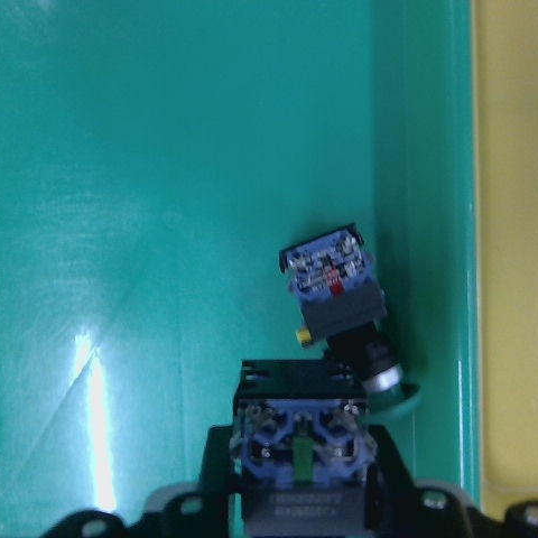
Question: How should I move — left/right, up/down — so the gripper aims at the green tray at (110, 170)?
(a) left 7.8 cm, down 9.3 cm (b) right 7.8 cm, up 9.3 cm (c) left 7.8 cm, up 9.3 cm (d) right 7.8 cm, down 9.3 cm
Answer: (c) left 7.8 cm, up 9.3 cm

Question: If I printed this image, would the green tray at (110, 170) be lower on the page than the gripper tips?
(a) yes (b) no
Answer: (b) no

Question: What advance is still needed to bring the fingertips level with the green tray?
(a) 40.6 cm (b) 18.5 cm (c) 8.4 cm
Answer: (c) 8.4 cm

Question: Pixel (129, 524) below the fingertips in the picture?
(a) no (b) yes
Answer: (b) yes

